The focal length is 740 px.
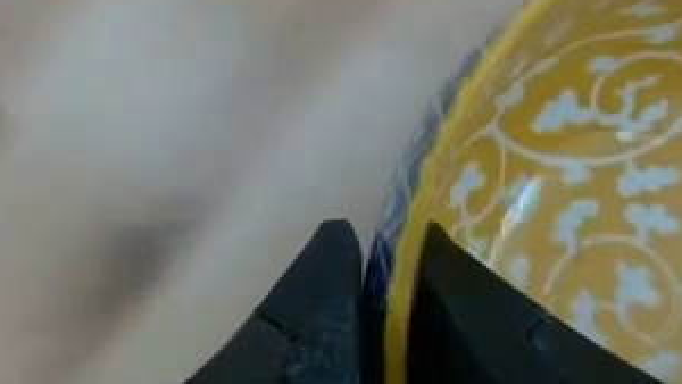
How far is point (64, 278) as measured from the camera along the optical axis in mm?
141

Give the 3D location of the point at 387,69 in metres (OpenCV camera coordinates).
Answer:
(0.009, -0.025, 0.146)

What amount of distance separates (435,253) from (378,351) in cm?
1.6

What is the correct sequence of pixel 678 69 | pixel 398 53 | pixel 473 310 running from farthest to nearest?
pixel 398 53, pixel 678 69, pixel 473 310

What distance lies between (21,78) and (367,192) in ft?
0.234

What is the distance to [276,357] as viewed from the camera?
0.067m

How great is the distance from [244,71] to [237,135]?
1.3cm

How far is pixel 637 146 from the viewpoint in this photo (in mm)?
128

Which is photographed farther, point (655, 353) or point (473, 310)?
point (655, 353)

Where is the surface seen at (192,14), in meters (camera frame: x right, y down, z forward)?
(-0.030, -0.035, 0.143)

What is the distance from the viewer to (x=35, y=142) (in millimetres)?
140

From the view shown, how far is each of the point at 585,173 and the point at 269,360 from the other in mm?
80

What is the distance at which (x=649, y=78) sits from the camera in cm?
12.4

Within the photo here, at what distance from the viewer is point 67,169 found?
14.1 cm

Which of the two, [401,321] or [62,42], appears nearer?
[401,321]

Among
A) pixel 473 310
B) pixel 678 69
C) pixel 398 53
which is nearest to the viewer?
pixel 473 310

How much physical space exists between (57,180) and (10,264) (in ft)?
0.060

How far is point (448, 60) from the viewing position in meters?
0.147

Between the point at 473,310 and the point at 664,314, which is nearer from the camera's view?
the point at 473,310

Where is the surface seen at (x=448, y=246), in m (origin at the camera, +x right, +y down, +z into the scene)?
(0.014, 0.007, 0.097)

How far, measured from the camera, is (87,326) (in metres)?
0.141

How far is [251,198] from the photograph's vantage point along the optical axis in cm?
14.3
